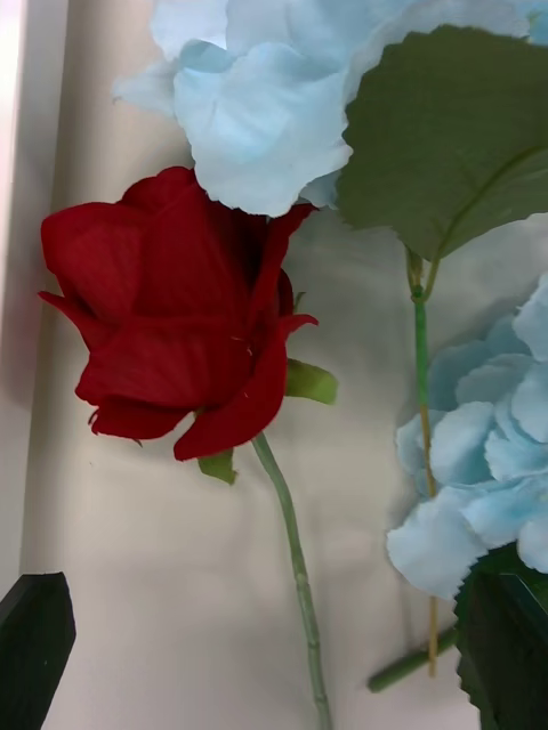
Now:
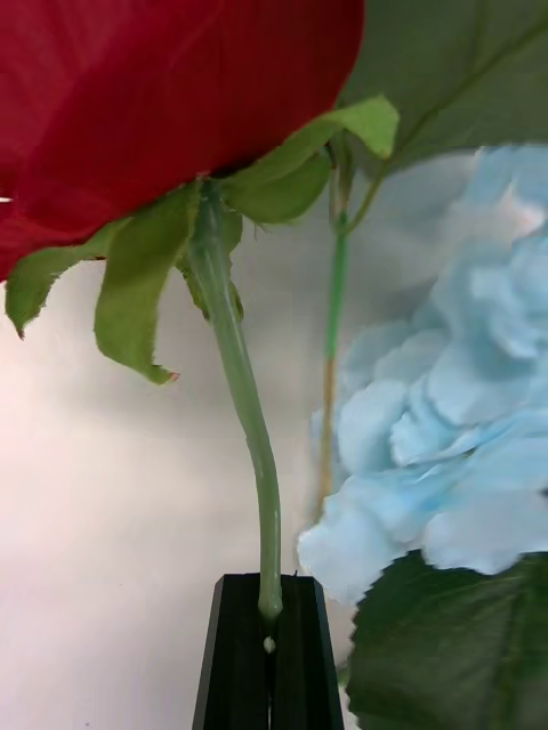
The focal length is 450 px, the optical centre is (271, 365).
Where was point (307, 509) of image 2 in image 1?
[391, 514]
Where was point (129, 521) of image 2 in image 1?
[237, 531]
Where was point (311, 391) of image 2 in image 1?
[394, 409]
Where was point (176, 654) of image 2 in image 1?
[278, 645]
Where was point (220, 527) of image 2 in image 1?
[316, 533]
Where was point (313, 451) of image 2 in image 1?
[396, 462]
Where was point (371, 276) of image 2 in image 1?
[448, 302]
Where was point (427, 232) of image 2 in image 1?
[498, 258]
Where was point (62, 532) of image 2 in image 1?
[180, 542]
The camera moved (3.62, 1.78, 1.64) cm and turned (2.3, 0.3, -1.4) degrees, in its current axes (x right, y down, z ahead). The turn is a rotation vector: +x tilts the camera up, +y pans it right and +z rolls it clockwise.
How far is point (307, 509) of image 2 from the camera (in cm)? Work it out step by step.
Same point in image 1: (391, 514)
Lens distortion: small
Without the rotation = (391, 514) rotated by (-2.3, -0.3, 1.4) degrees = (386, 537)
Disparity in x = 386 - 307 = 79 px
Pixels from centre = 386 - 271 = 115 px
Depth = (focal length · move right - pixels from centre · move ahead) / disparity = (450 · 3.62 - 115 · 1.64) / 79 = (1629 - 188.6) / 79 = 1440.4 / 79 = 18.2 cm
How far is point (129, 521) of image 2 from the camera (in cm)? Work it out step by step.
Same point in image 1: (237, 531)
Lens distortion: small
Without the rotation = (237, 531) rotated by (-2.3, -0.3, 1.4) degrees = (230, 551)
Disparity in x = 230 - 129 = 101 px
Pixels from centre = 230 - 271 = -41 px
Depth = (focal length · move right - pixels from centre · move ahead) / disparity = (450 · 3.62 - (-41) · 1.64) / 101 = (1629 - (-67.24)) / 101 = 1696.24 / 101 = 16.8 cm
